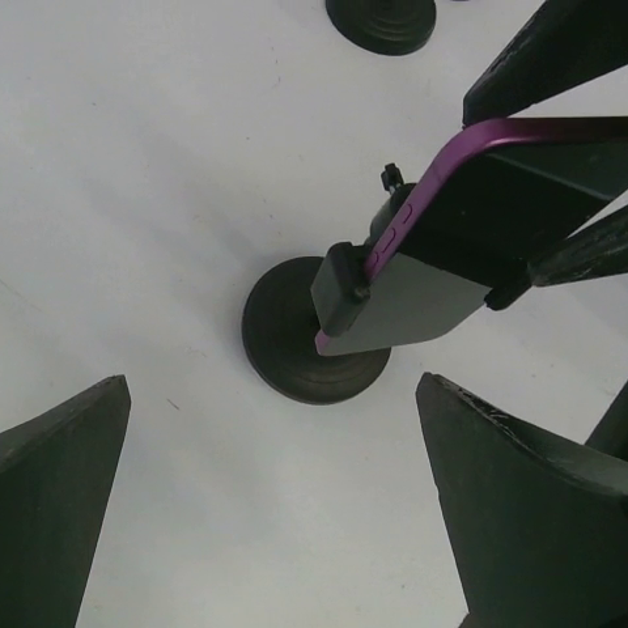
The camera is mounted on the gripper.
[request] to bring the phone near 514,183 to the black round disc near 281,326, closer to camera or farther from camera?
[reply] farther
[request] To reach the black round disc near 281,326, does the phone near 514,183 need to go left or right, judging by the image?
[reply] left
